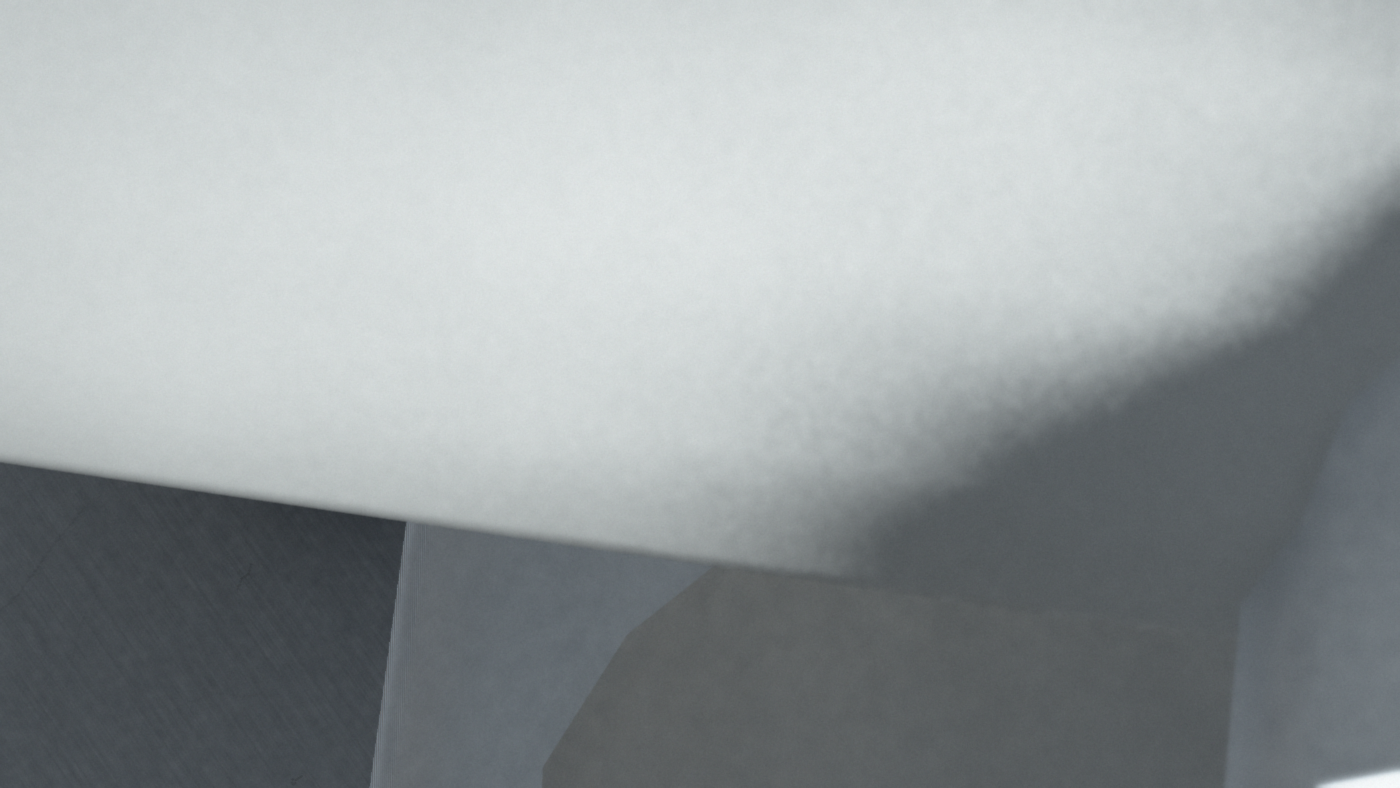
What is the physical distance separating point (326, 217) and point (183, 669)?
405 millimetres

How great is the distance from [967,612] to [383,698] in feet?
0.582

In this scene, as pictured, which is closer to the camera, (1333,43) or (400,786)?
(1333,43)

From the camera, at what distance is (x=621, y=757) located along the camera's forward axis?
570 millimetres

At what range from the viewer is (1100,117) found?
14.39 inches

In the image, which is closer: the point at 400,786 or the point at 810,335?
the point at 810,335

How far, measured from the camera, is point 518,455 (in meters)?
0.386

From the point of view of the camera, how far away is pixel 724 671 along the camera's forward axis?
540 millimetres

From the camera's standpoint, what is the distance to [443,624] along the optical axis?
61.9 centimetres

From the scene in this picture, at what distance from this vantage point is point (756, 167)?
0.369 meters

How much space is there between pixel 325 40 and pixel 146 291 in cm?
2.3

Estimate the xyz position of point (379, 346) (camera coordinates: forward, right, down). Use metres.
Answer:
(0.380, -0.022, -0.003)

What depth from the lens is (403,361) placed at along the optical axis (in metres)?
0.380

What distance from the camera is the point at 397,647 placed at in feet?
2.086

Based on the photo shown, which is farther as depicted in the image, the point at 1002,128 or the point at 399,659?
the point at 399,659

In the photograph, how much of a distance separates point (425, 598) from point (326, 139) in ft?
0.832

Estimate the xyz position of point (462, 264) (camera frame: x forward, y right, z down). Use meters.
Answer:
(0.375, -0.016, -0.009)

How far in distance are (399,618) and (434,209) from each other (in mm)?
269

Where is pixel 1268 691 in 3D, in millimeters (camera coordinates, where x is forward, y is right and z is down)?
(374, 38, 20)

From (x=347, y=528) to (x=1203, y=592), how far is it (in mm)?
405

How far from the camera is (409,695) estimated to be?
620mm
